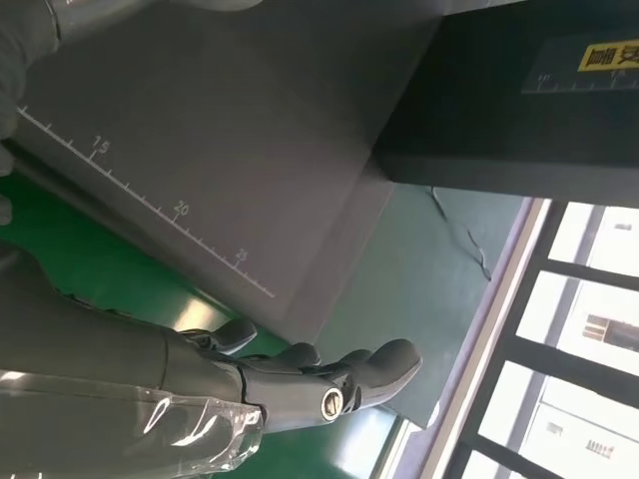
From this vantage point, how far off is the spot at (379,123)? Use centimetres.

~23.8 cm

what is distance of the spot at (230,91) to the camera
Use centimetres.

~16.8 cm

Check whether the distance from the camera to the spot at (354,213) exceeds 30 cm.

no

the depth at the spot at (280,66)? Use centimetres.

~18.4 cm

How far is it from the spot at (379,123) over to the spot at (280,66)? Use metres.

~0.075 m

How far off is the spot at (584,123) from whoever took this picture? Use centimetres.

~17.5 cm

